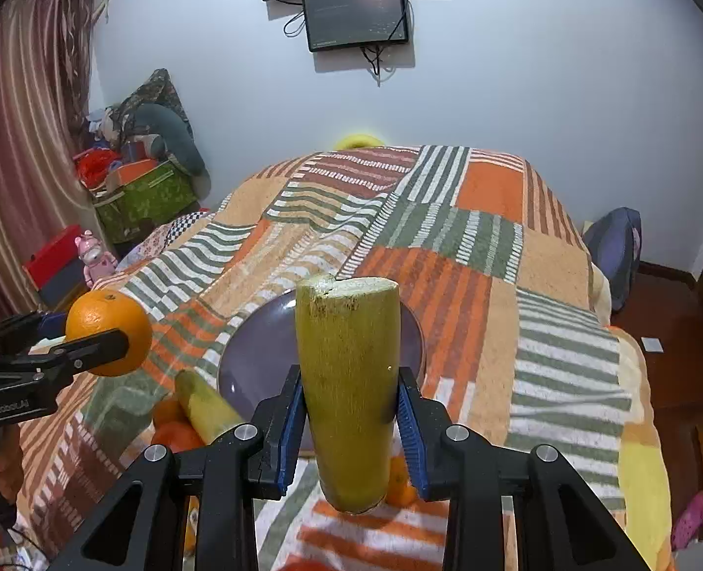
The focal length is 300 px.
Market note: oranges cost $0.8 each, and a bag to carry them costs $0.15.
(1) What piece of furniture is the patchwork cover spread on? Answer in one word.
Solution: Bed
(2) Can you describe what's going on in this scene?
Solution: A black gripper holds a thick yellow-green piece of produce with a cut top above a bed with a striped patchwork cover. A round plate and some fruit lie on the bed, and a second gripper at the left holds an orange. Behind are a pale wall with a dark screen, a curtain and a pile of belongings in the corner.
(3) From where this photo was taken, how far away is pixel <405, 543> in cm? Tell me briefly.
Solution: Roughly 13.7 cm from the viewpoint.
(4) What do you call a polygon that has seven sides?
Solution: A heptagon
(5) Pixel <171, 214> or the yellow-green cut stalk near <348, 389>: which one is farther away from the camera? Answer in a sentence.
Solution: Pixel <171, 214> is farther.
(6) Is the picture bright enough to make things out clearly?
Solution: Yes, the room is evenly lit and most things are easy to make out.
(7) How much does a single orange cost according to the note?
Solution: Each orange costs $0.8.
